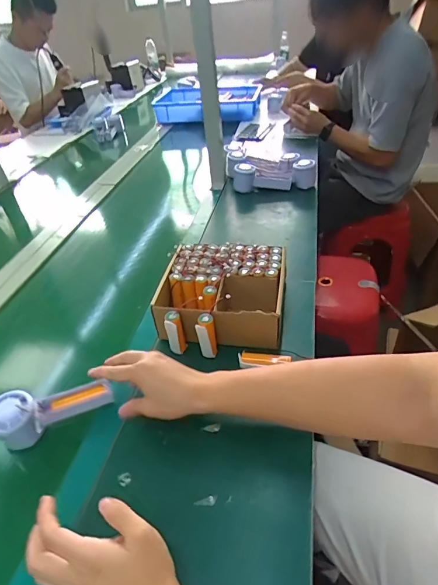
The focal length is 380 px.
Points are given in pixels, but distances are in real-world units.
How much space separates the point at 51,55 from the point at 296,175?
1.742m

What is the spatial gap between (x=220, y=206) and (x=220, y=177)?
0.085 m

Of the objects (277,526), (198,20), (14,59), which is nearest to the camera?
(277,526)

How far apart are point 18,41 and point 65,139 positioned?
93.0 cm

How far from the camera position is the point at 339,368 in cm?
41.2

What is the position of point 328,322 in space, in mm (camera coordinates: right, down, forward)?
(322, 90, 1131)

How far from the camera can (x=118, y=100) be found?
8.408ft

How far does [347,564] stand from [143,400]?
40.3 cm

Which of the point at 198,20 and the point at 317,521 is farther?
the point at 198,20

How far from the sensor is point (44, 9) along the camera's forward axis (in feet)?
6.474

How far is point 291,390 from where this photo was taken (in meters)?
0.415

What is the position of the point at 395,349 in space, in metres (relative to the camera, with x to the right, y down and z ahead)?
(0.547, 0.176, 1.193)

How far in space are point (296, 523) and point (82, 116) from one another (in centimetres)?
204.1

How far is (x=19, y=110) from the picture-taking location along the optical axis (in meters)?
2.149

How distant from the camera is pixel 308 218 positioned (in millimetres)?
929

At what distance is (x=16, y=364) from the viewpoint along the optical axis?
1.462 m

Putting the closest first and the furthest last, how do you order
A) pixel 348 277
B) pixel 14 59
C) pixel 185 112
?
pixel 348 277
pixel 185 112
pixel 14 59

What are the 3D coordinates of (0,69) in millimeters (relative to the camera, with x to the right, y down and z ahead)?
(-1160, -1183, 2064)

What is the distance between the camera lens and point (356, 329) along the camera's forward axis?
1142mm

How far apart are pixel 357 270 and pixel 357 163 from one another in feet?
1.487

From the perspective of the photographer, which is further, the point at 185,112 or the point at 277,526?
the point at 185,112

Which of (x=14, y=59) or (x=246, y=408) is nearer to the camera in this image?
(x=246, y=408)

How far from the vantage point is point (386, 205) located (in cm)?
157.4
